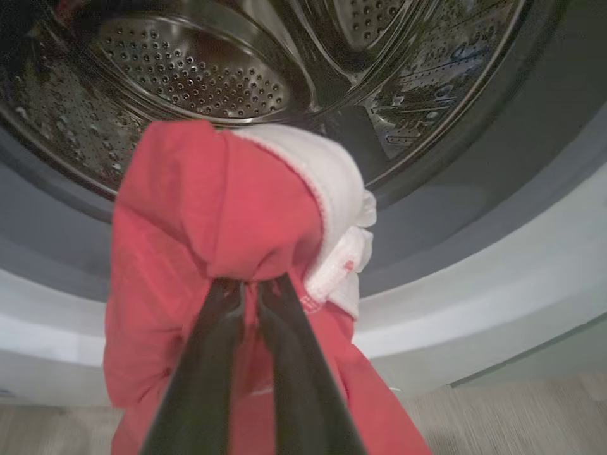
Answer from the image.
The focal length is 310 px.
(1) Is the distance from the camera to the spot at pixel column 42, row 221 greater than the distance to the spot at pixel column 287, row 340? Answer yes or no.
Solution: Yes
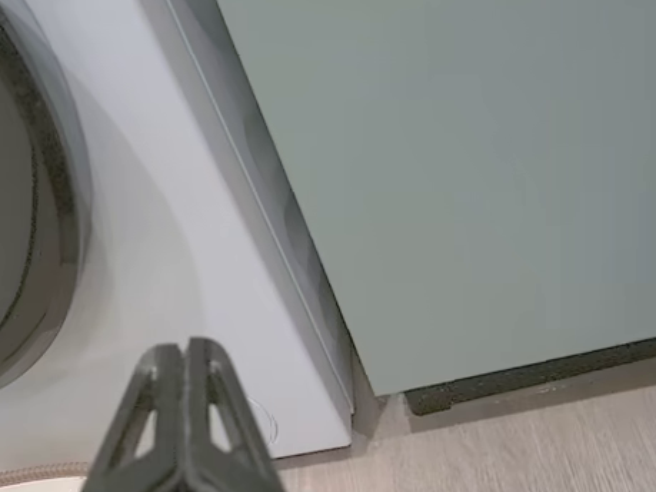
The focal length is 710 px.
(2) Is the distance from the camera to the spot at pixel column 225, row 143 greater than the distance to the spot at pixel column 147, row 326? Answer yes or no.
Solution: No
